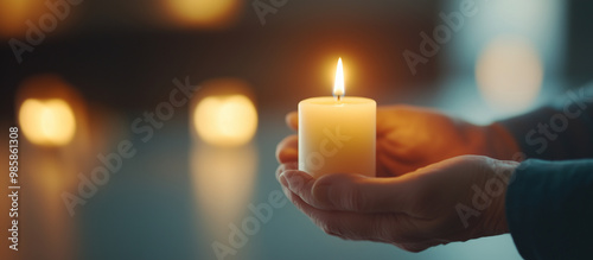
**Planning a pinch grasp: is the white pillar candle at x=337, y=133 narrower than the 0.1 metres finger gap? Answer yes or no.**
Yes.

**Length of the white pillar candle at x=337, y=133 in m?**
Roughly 0.084 metres at its longest.

